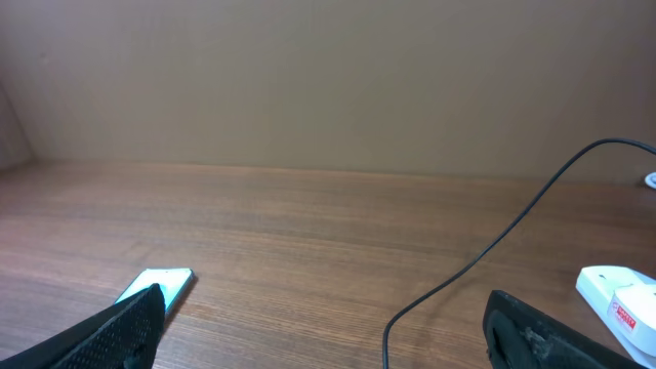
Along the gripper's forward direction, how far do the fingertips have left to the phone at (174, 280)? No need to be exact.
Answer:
about 0.23 meters
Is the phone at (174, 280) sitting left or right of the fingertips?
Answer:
left
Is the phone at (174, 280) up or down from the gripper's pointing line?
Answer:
down
